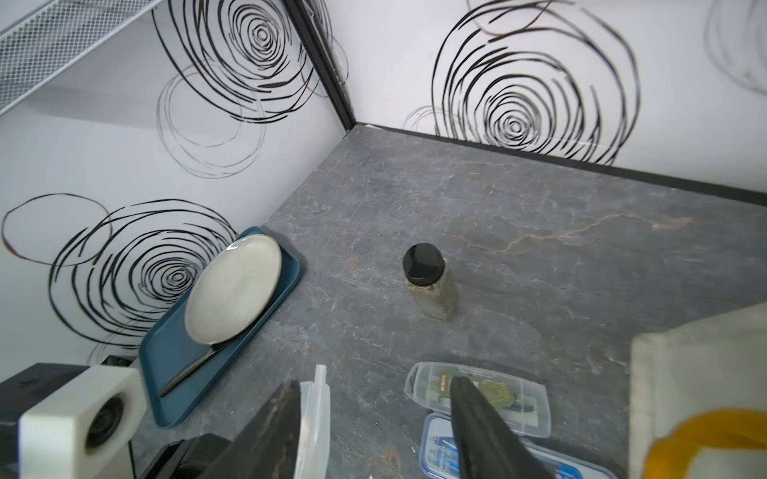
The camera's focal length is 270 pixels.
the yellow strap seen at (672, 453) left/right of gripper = right
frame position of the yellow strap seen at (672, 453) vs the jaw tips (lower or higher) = lower
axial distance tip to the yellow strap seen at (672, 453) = 1.1 in
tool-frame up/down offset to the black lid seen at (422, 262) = 2.2 in down
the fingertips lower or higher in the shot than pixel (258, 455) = higher
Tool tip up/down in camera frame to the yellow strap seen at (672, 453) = down
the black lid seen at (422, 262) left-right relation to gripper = right
